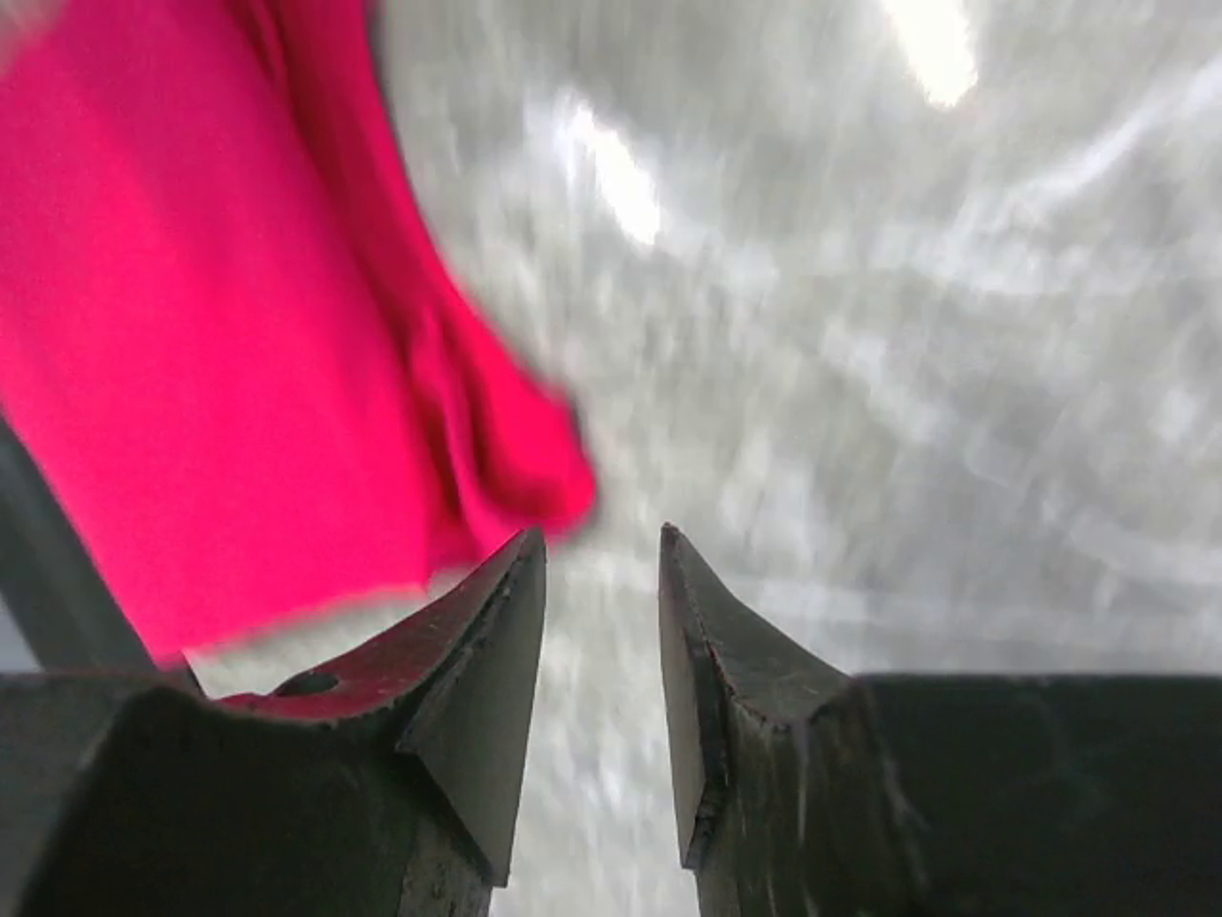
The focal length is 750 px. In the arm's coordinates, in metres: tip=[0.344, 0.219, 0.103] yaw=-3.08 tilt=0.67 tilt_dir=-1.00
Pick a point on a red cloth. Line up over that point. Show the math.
Red cloth: at (277, 425)
Where the gripper would land: (721, 431)
Error right in the picture ≈ -0.149 m
Error up in the picture ≈ -0.004 m
Picture right, in the arm's axes = (cos(yaw), sin(yaw)) = (cos(-3.08), sin(-3.08)) = (-0.998, -0.062)
Picture up, in the arm's axes = (-sin(yaw), cos(yaw)) = (0.062, -0.998)
Move = error right × picture right + error up × picture up = -0.149 × (-0.998, -0.062) + (-0.004) × (0.062, -0.998) = (0.148, 0.013) m
Target = tip + move = (0.344, 0.219) + (0.148, 0.013) = (0.492, 0.232) m
Length of the move = √(0.148² + 0.013²) = 0.149 m
Lined up before the move (within 0.02 m)? 0.149 ≥ 0.02, so no
